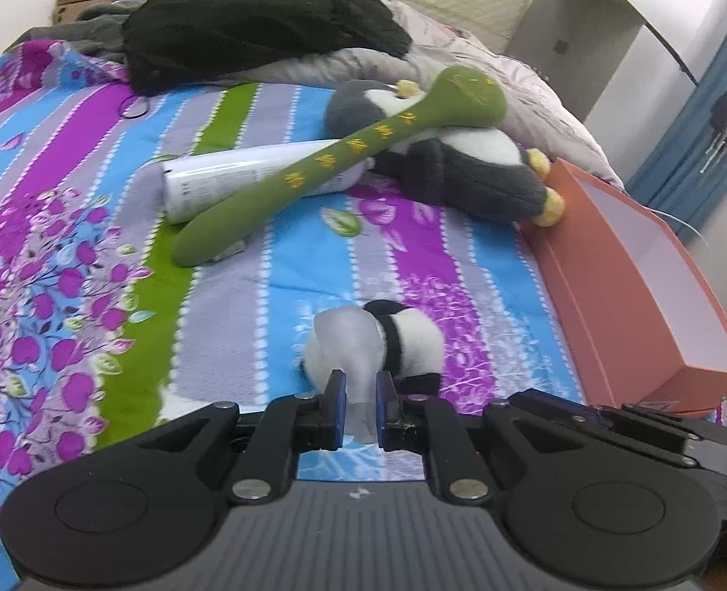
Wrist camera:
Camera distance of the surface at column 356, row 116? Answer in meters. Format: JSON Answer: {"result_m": 0.395}
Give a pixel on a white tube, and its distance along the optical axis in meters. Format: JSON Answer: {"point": [244, 174], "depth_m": 0.306}
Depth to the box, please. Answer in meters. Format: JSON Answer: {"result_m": 0.298}
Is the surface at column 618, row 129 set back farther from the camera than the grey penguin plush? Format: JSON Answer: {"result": true}
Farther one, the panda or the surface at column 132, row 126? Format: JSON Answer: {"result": "surface at column 132, row 126"}
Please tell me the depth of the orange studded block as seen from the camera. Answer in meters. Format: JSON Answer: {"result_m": null}
